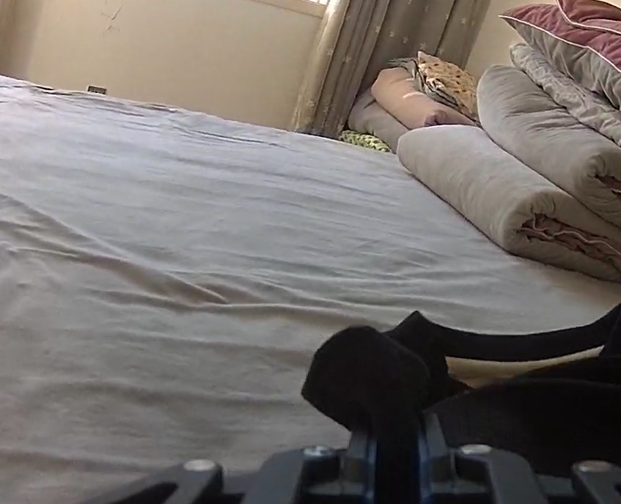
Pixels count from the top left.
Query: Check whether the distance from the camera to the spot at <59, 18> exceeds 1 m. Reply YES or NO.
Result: YES
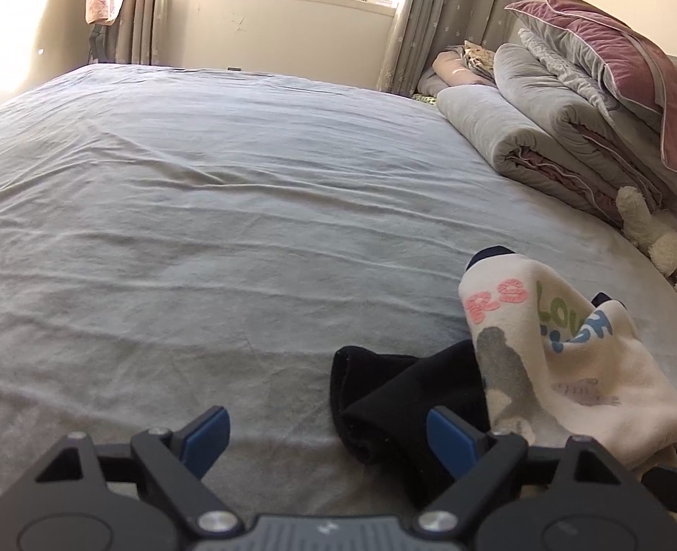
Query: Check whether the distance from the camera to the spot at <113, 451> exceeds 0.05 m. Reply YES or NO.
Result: YES
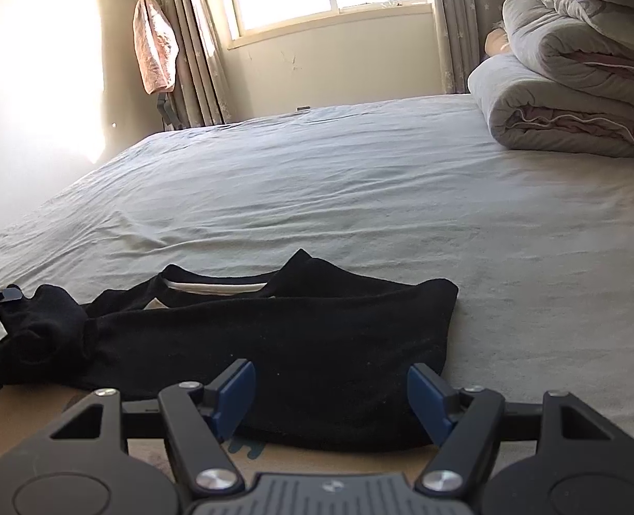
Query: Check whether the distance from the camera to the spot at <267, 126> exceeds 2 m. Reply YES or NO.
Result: NO
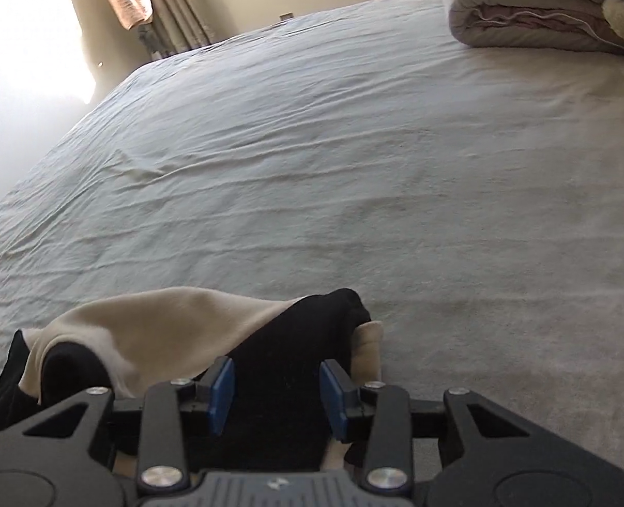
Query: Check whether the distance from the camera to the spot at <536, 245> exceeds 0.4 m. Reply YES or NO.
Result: NO
